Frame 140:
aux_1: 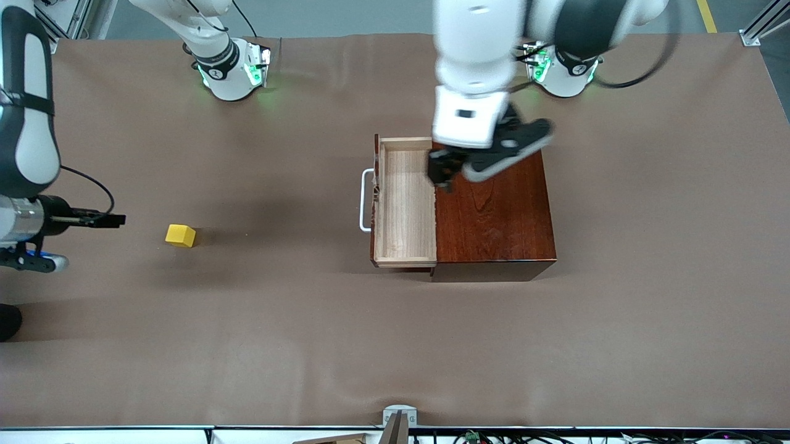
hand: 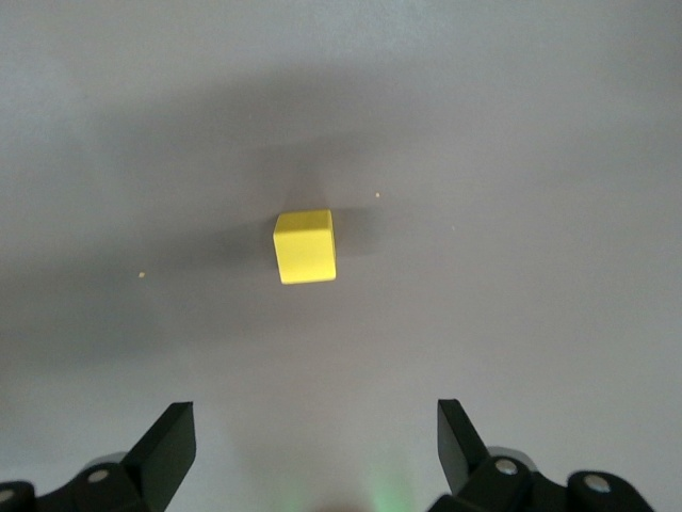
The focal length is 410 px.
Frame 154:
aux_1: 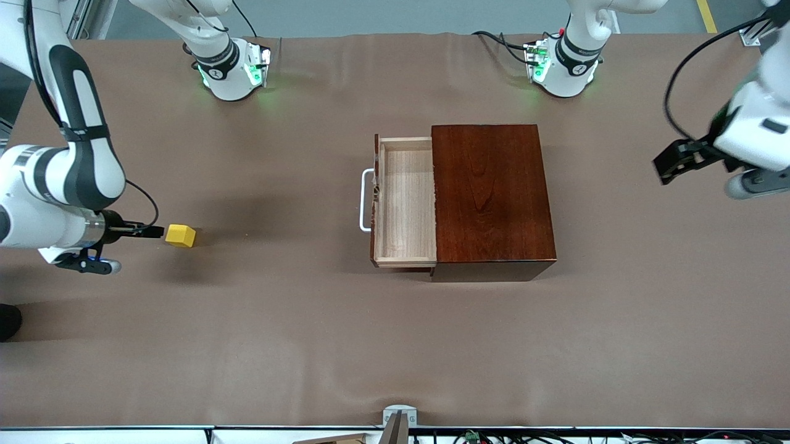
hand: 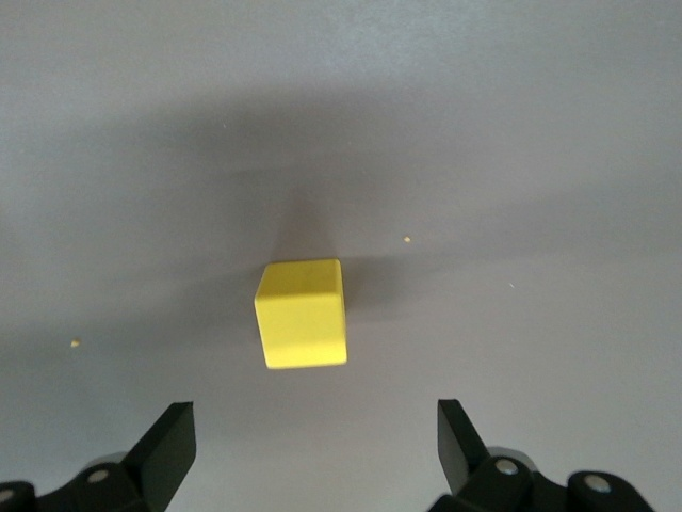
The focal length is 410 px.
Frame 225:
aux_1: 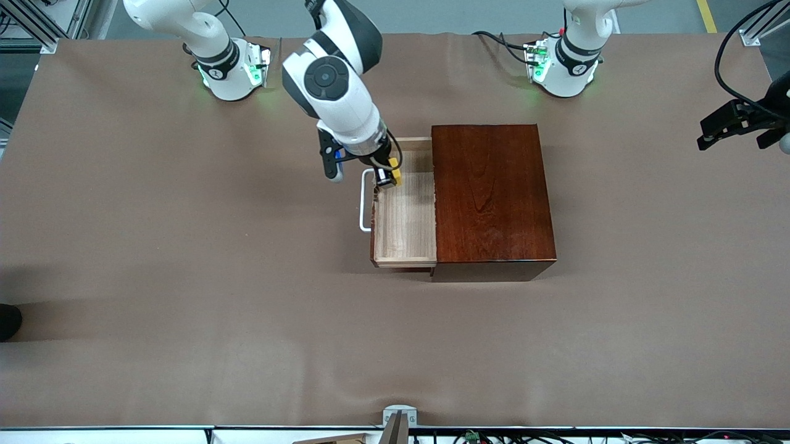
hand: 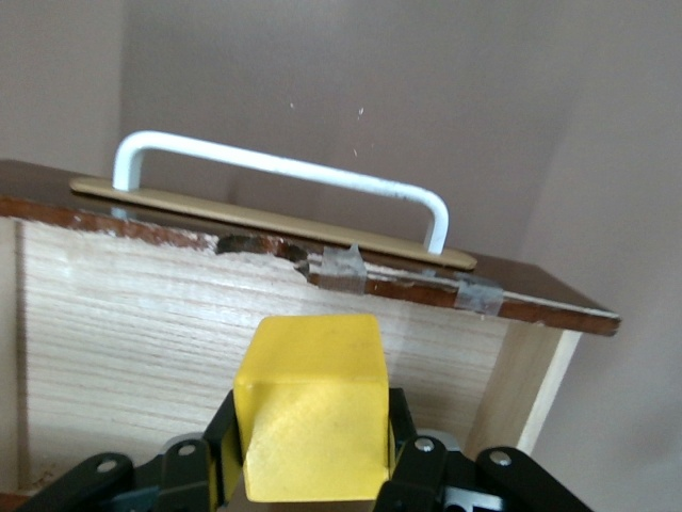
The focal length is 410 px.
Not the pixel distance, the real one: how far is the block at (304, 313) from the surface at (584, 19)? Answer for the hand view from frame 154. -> 22.4cm
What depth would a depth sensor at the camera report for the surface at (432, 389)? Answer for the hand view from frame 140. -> 50.6cm
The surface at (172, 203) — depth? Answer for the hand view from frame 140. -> 39.0cm
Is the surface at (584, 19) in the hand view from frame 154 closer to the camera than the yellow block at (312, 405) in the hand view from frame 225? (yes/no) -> no
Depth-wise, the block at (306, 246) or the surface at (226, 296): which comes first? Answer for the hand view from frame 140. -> the block at (306, 246)
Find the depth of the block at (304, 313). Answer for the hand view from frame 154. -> 24.3cm
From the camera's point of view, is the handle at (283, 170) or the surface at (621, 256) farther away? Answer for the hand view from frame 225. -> the surface at (621, 256)
